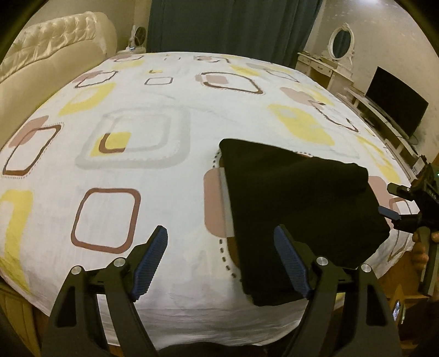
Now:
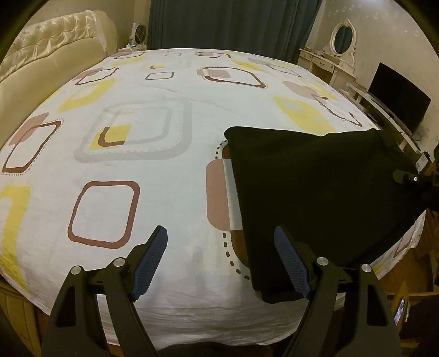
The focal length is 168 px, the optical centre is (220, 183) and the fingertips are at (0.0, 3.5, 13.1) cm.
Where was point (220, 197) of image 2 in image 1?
[217, 205]
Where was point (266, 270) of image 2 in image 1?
[258, 274]
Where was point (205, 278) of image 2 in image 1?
[203, 281]
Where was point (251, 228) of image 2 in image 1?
[245, 235]
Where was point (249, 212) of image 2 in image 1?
[242, 220]
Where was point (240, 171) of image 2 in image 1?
[232, 182]
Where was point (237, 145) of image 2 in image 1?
[230, 157]
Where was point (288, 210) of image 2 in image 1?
[278, 219]
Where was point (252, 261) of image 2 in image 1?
[244, 266]
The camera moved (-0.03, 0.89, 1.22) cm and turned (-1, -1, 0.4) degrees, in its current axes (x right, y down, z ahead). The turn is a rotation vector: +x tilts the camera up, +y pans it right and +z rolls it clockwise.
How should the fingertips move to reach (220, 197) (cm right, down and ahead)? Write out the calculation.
Same point in image 1: (217, 205)
Lens distortion: small
With the camera's turn undone = (217, 205) rotated by (1, 1, -0.4) degrees = (220, 202)
Shift in y = 202 − 197 = 5 px, too small to triangulate
Depth by eye ≈ 21.7 cm
Right of the camera = (x − centre x) × depth / focal length = (220 − 220) × 21.7 / 168 = 0.0 cm
Down from the camera = (y − centre y) × depth / focal length = (197 − 183) × 21.7 / 168 = 1.8 cm
Offset = (right, down, depth) − fingertips = (0.0, 1.8, 21.7) − (0.0, 3.5, 13.1) = (0.0, -1.7, 8.6) cm
Is that point where the fingertips would close? no
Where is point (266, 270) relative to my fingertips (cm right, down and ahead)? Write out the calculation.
Same point in image 1: (258, 274)
Lens distortion: too large to triangulate
Depth by eye ≈ 13.9 cm
Right of the camera ≈ 4.3 cm
Down from the camera ≈ 8.2 cm
Offset = (right, down, depth) − fingertips = (4.3, 8.2, 13.9) − (0.0, 3.5, 13.1) = (4.3, 4.7, 0.8) cm
Is that point where the fingertips would close? no
